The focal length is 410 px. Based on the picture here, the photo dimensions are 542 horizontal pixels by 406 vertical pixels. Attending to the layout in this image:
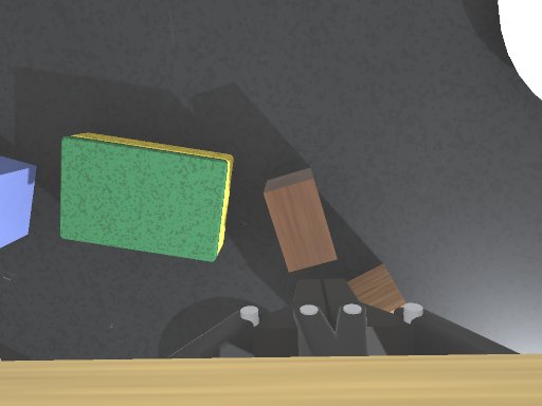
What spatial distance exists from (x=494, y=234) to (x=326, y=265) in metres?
0.108

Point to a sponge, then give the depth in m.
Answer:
(144, 196), 0.232 m

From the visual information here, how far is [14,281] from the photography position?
0.282 metres

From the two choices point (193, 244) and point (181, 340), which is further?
point (181, 340)

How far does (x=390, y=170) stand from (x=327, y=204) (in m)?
0.044

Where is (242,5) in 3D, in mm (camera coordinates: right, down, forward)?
(-16, -113, 232)

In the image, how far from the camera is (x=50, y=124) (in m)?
0.254

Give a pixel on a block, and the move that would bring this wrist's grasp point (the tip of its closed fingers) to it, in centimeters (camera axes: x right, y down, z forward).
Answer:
[299,220], offset (-0.1, -2.5, 9.1)

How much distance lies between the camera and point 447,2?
227mm

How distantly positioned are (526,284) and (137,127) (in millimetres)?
269

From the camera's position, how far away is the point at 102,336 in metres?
0.289

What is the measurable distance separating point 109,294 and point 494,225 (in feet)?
0.847

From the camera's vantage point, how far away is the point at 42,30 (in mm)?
241

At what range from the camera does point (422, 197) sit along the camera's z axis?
254mm

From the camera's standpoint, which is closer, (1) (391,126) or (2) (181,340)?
(1) (391,126)

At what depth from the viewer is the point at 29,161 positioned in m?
0.260

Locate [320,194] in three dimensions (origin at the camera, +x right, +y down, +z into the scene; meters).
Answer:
(0.031, -0.006, 0.256)

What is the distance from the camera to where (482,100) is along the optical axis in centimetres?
23.8
